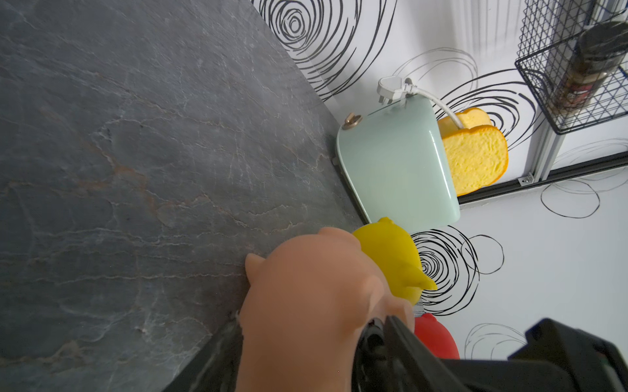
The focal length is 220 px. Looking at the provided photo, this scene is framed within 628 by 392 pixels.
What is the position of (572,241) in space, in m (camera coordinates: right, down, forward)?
(0.749, 0.116, 0.630)

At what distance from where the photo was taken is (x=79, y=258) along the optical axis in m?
0.103

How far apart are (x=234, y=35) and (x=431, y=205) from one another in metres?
0.362

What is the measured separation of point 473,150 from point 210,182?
1.211 ft

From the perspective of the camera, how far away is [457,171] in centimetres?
35.8

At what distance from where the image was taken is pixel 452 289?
74.5cm

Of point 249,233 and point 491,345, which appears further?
point 491,345

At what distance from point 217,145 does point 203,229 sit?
2.75 inches

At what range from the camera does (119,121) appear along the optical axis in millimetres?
131

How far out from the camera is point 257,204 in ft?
0.690

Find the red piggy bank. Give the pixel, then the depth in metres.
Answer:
[434, 335], 0.365 metres

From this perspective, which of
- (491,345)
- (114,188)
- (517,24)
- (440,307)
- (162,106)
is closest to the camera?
(114,188)

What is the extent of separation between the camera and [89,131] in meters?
0.118

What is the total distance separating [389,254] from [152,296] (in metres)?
0.234

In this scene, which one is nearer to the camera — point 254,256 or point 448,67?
point 254,256

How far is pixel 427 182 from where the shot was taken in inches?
13.62

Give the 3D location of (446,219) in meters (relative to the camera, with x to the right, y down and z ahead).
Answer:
(0.234, 0.034, 0.380)

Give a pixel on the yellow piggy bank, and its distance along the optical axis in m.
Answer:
(391, 254), 0.267 m

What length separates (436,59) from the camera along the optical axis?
0.420 metres
